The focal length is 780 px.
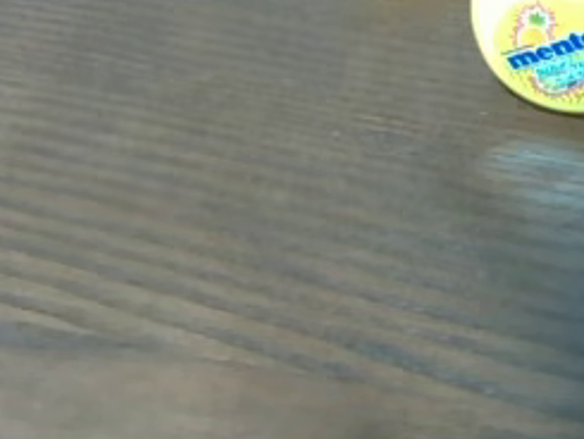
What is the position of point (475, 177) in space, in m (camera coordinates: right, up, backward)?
(0.051, 0.012, -0.214)

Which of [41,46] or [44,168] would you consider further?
[41,46]

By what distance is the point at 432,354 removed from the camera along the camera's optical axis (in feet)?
0.618

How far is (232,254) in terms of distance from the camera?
0.710 feet

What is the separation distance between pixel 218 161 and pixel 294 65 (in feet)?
0.131

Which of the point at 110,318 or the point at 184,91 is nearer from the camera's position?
the point at 110,318

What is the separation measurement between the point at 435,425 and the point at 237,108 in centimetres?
11.5

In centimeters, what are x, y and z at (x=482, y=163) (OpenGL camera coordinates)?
(5.4, 1.6, -21.6)

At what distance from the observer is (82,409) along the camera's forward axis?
0.661 ft

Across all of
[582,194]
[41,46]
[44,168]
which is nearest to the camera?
[582,194]

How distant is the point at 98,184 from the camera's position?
238mm

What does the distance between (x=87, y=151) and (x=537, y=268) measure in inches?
5.28

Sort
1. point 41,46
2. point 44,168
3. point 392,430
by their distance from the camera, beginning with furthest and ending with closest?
point 41,46
point 44,168
point 392,430

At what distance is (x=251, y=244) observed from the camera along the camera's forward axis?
0.712 ft

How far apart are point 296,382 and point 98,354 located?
0.051 meters

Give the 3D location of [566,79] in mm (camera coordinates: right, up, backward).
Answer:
(72, 37, -197)

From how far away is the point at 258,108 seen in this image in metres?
0.242

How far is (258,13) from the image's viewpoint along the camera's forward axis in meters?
0.264

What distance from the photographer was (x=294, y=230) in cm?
21.7

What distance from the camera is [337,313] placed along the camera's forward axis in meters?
0.200

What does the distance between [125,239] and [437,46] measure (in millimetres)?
108

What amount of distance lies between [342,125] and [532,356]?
0.090 metres

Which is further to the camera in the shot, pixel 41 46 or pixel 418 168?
pixel 41 46
